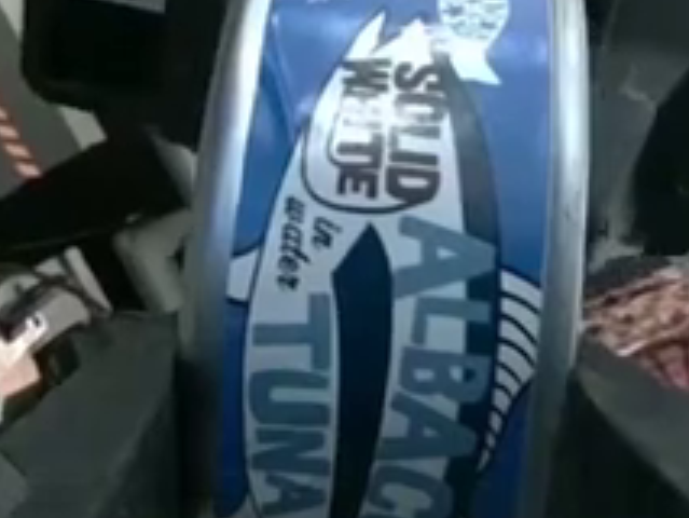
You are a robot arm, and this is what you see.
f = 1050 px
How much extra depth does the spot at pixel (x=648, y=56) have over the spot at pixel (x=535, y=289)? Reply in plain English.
About 3.9 inches.

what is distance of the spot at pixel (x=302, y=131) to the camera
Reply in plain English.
3.5 inches from the camera.

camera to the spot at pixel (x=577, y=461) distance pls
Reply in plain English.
3.4 inches, roughly.

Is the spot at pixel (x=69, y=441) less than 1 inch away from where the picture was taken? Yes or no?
no

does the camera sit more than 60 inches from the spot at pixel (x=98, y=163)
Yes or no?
no

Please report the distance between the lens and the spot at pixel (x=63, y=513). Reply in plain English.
It's 2.5 inches away.

